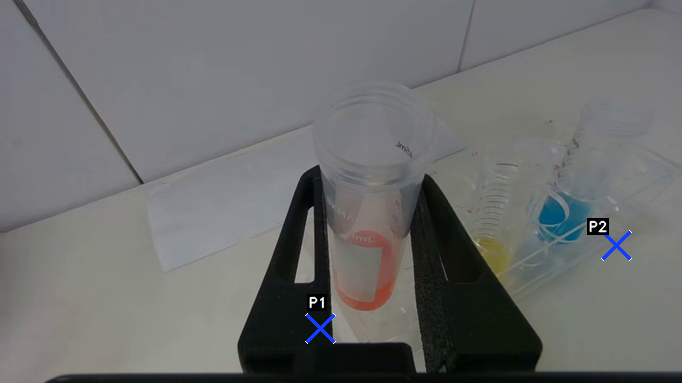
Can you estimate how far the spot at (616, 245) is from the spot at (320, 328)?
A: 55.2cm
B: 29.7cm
B
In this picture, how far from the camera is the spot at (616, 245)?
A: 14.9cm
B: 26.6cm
B
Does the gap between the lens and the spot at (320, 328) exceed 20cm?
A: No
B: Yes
A
